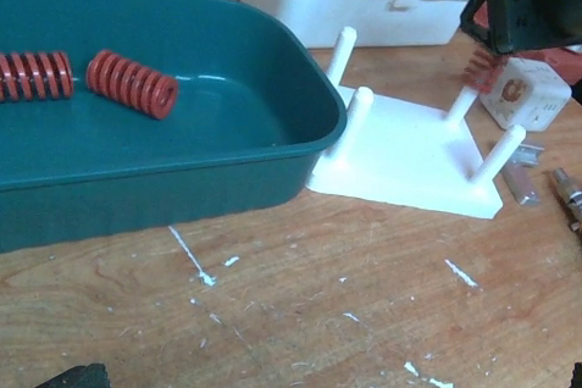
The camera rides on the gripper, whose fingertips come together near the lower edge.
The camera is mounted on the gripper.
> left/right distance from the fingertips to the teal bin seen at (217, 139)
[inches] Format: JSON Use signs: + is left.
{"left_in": 3.4}
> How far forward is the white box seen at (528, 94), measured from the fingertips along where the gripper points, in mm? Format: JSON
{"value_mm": 395}
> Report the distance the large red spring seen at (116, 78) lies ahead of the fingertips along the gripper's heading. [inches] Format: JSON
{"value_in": 9.6}
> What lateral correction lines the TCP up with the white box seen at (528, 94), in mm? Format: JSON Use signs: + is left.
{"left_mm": -182}
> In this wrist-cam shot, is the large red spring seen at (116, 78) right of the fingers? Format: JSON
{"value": false}
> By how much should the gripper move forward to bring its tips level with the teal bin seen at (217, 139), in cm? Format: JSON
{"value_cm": 25.4}
